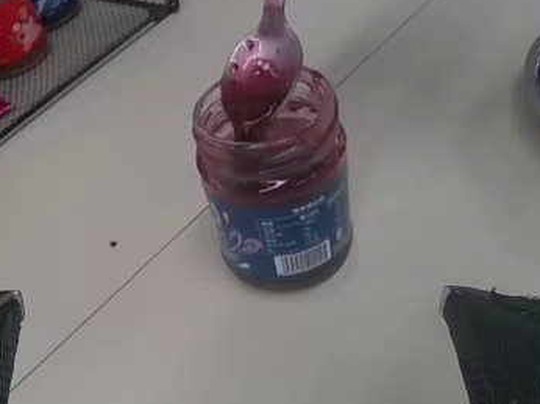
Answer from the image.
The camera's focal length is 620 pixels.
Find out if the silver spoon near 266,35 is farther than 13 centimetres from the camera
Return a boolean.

True

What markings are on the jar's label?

The blue label has a white barcode, small light-coloured print and a swirly design.

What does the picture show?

A spoon coated in a dark reddish-purple substance is above an open glass jar on a pale surface.

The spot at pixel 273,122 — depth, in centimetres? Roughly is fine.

22 centimetres

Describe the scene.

An open glass jar with a blue label stands on a pale surface, with a spoon coated in dark reddish-purple jam or sauce held over its mouth. A black mesh tray or rack holding red and blue items is in the upper left corner. Dark gripper fingers show at the lower left and right edges.

